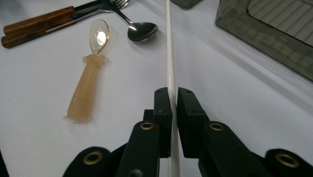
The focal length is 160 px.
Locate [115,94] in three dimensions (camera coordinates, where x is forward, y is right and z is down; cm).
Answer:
(16.9, -4.3, 0.6)

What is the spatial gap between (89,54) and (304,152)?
235 mm

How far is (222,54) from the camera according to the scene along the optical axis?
0.590 feet

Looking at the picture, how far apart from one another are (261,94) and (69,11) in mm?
266

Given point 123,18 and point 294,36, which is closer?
point 294,36

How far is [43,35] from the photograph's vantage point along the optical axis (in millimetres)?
223

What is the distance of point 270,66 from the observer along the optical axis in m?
0.17

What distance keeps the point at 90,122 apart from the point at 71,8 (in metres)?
0.18

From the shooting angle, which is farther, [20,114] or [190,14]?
[190,14]

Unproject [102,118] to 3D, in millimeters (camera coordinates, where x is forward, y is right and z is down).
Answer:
(157, -53, 30)

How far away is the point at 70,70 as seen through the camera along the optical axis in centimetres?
19.0

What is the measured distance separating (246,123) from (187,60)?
0.09 meters

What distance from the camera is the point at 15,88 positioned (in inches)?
7.34

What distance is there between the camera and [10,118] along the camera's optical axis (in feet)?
0.55

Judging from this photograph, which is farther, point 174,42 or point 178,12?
point 178,12

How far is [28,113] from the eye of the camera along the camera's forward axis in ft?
0.55

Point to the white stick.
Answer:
(169, 55)

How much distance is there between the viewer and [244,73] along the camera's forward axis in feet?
0.55
